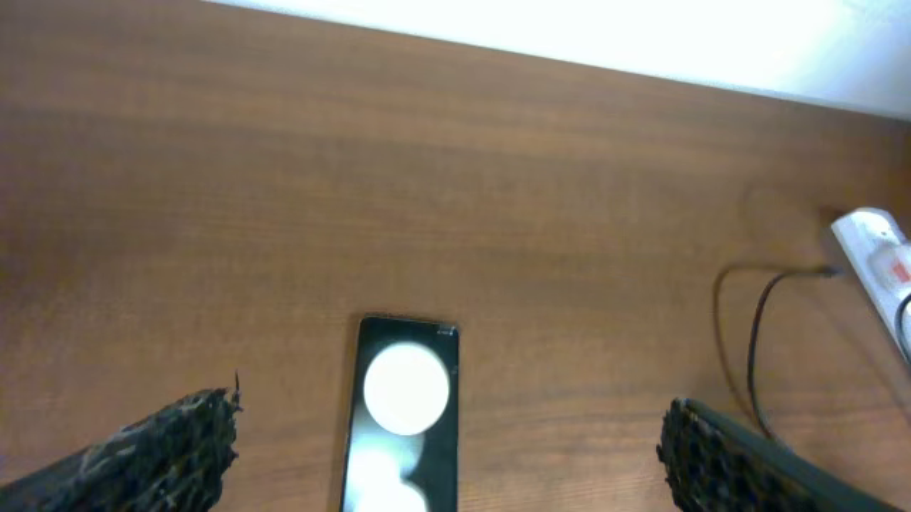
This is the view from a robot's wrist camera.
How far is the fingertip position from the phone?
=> 8.5 inches
